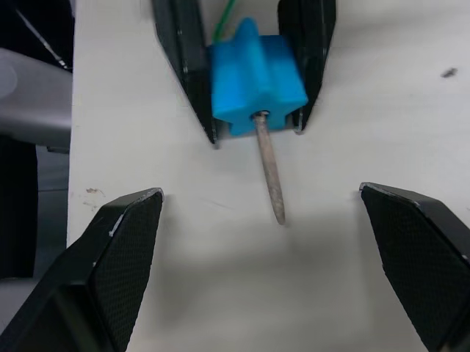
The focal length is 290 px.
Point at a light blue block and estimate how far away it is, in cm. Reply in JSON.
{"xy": [257, 78], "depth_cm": 9.1}
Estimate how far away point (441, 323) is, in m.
0.064
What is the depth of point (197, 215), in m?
0.107
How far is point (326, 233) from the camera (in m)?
0.103
